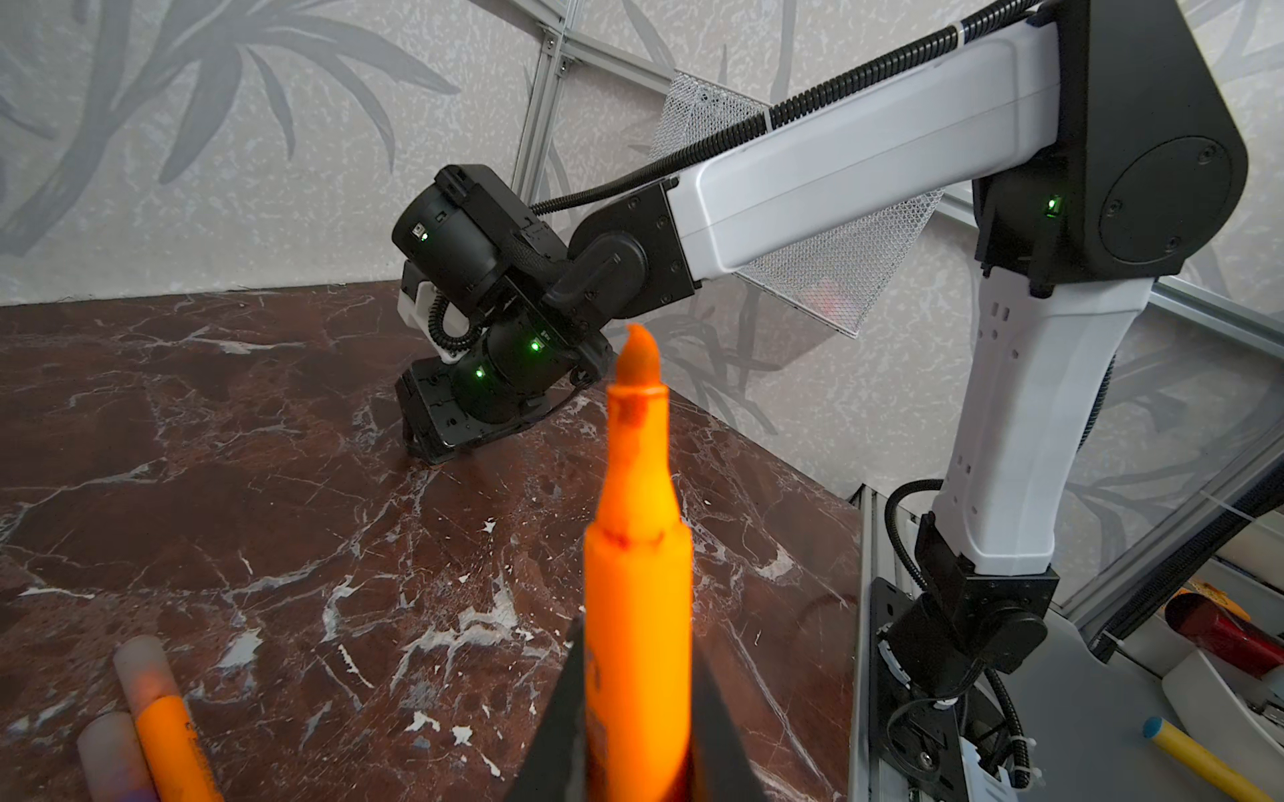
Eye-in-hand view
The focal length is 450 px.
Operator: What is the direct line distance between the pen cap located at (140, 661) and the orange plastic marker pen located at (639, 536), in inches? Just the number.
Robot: 11.7
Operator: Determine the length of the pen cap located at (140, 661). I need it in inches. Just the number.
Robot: 1.2
